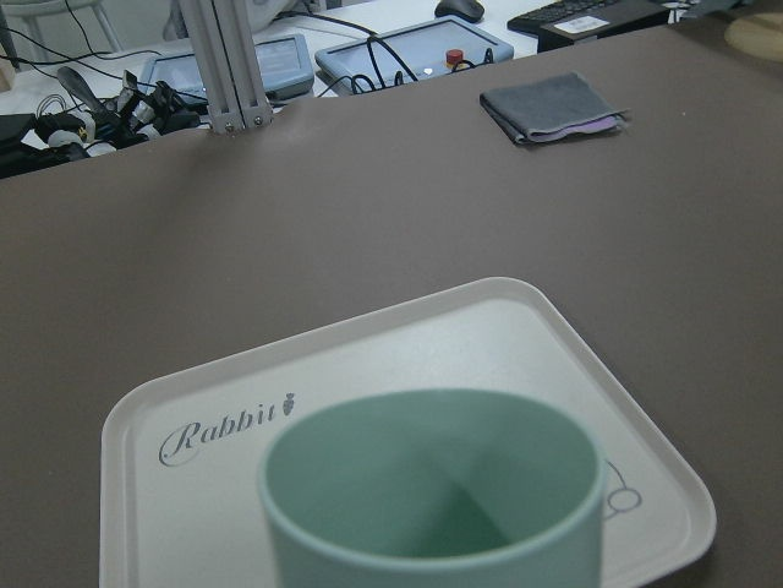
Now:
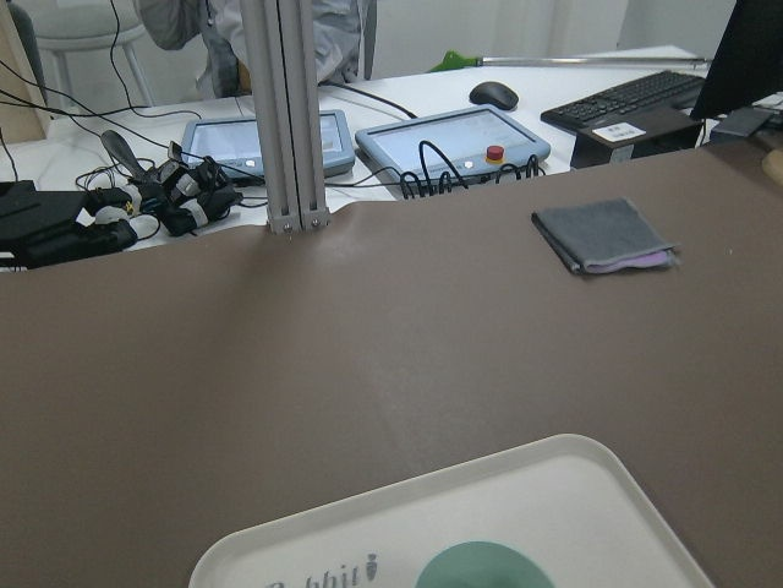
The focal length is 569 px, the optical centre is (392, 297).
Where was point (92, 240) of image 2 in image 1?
[41, 158]
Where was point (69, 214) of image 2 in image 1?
[14, 133]
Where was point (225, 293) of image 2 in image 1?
[164, 189]
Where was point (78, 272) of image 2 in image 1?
[22, 183]
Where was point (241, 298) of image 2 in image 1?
[180, 192]
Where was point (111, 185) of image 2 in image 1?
[62, 112]
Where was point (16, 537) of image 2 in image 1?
out of view
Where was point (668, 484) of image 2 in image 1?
[596, 315]
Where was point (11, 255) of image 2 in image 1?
out of view
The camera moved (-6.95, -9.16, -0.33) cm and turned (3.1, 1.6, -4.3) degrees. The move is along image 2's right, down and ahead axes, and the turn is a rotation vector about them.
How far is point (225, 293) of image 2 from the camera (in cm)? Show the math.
Match in image 1: (164, 189)
Lens distortion: small
With the camera's turn undone = (164, 189) rotated by (-3.1, -1.6, 4.3) degrees = (155, 202)
Shift in y = 202 - 293 = -91 px
Pixels from centre = 202 - 297 = -95 px
Depth = (focal length × move down - pixels from centre × move ahead) / shift = (569 × (-9.16) - (-95) × (-0.33)) / (-91) = (-5212.04 - 31.35) / (-91) = -5243.39 / (-91) = 57.6 cm
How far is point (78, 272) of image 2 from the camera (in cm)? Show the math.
Match in image 1: (22, 183)
Lens distortion: small
With the camera's turn undone = (22, 183) rotated by (-3.1, -1.6, 4.3) degrees = (12, 185)
Shift in y = 185 - 272 = -87 px
Pixels from centre = 185 - 297 = -112 px
Depth = (focal length × move down - pixels from centre × move ahead) / shift = (569 × (-9.16) - (-112) × (-0.33)) / (-87) = (-5212.04 - 36.96) / (-87) = -5249 / (-87) = 60.3 cm
